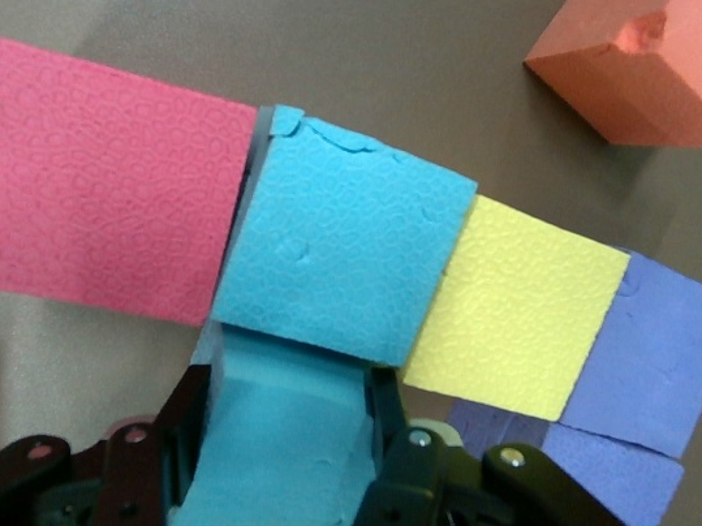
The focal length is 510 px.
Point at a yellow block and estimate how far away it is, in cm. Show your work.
Position in the image: (513, 310)
Edges: (480, 401), (553, 226)
Size in the image = sqrt((553 - 480)**2 + (401 - 226)**2) = 190 px
Physical size ~ 5.7 cm
Distance from the camera = focal length * physical size / size in the image = 510 * 5.7 / 190 = 15.3 cm
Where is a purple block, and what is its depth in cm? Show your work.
Position in the image: (664, 358)
Edges: (620, 439), (690, 279)
Size in the image = sqrt((690 - 620)**2 + (439 - 279)**2) = 175 px
Physical size ~ 6.0 cm
Distance from the camera = focal length * physical size / size in the image = 510 * 6.0 / 175 = 17.5 cm
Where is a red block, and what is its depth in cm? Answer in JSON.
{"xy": [102, 199], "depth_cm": 12.2}
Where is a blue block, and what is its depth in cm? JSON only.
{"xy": [337, 253], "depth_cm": 13.6}
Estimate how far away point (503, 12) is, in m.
0.198
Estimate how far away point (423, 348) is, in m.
0.145
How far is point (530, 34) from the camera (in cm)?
20.2
